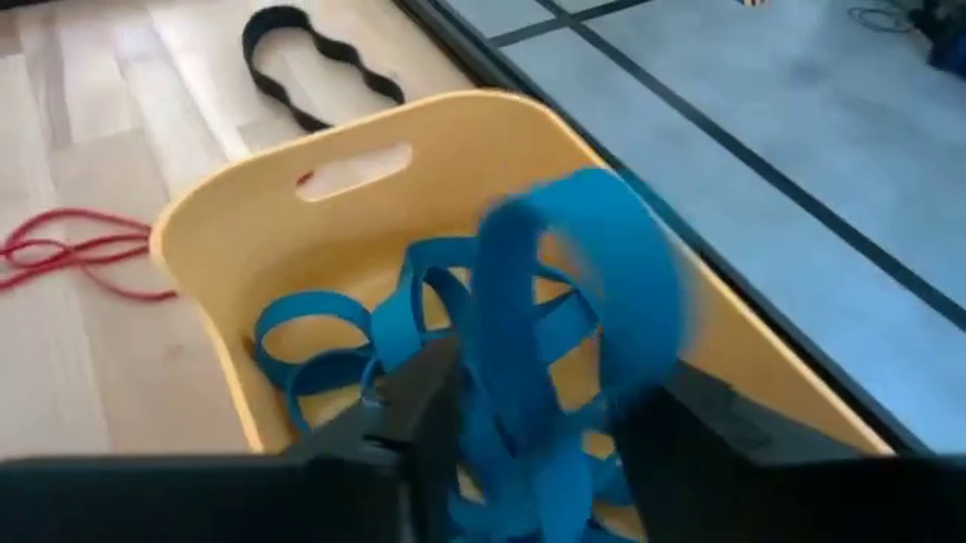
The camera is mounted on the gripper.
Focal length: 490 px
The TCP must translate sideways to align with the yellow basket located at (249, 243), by 95 millimetres left.
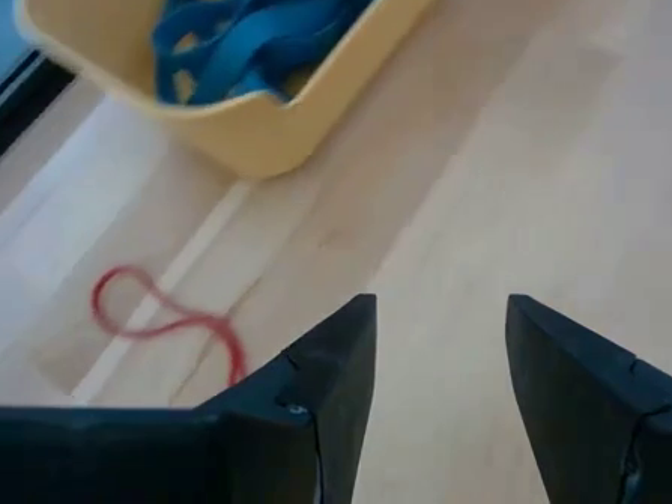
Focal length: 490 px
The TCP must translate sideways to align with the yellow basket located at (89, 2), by 159 millimetres left.
